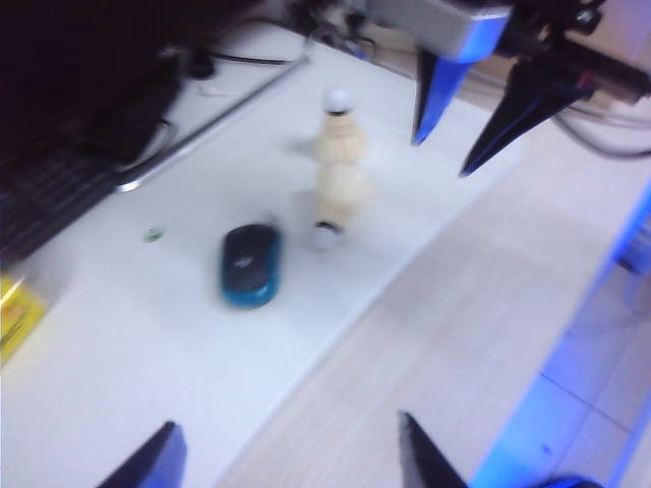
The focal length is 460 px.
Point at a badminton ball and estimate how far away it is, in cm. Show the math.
Pixel: (340, 141)
Edge pixels: (340, 87), (340, 163)
Size in the image = 163 − 87 = 76 px
Physical size ≈ 8.4 cm
Distance from the camera = focal length × physical size / size in the image = 460 × 8.4 / 76 = 50.8 cm
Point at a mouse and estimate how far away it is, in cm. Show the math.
Pixel: (249, 271)
Edge pixels: (221, 264), (279, 267)
Size in the image = √((279 − 221)² + (267 − 264)²) = 58 px
Physical size ≈ 5.3 cm
Distance from the camera = focal length × physical size / size in the image = 460 × 5.3 / 58 = 42.0 cm
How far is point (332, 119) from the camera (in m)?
0.499
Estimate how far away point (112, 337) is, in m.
0.429
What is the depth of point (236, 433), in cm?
37.1
